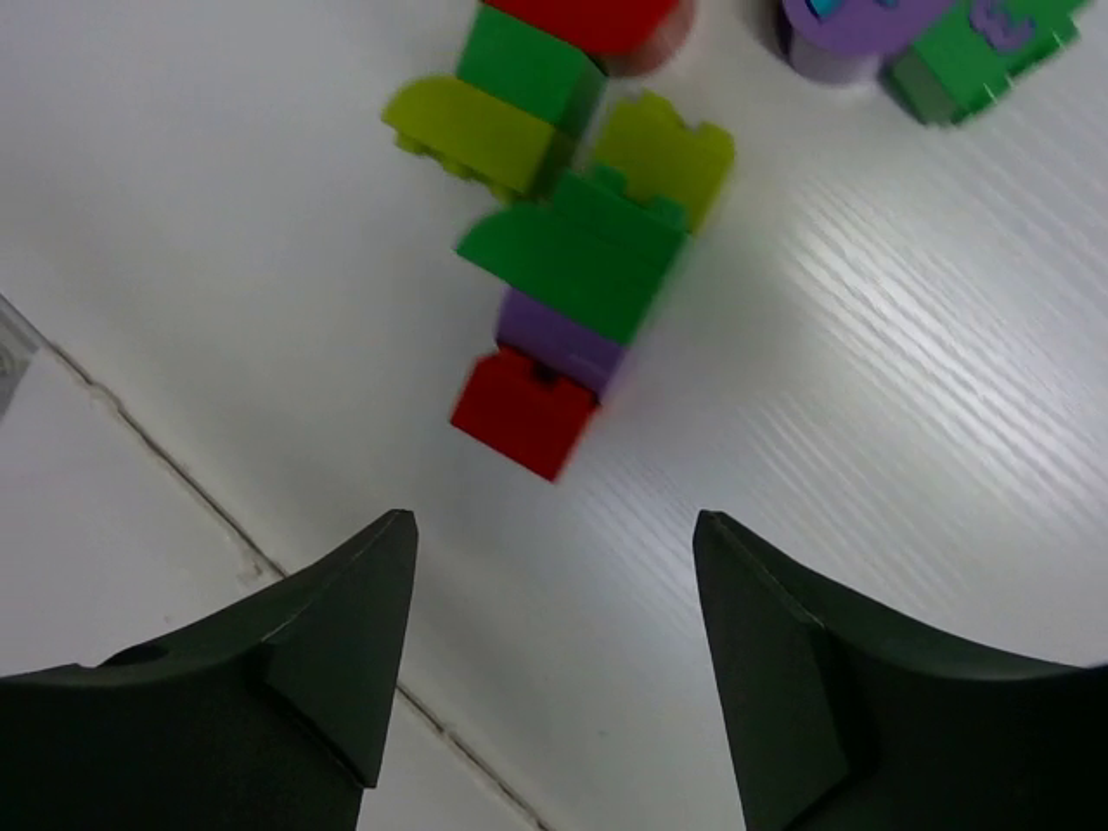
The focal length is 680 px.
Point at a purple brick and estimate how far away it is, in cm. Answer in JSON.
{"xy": [528, 328], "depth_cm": 16.4}
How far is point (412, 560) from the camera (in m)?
0.144
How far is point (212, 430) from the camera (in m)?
0.269
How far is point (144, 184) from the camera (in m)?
0.248
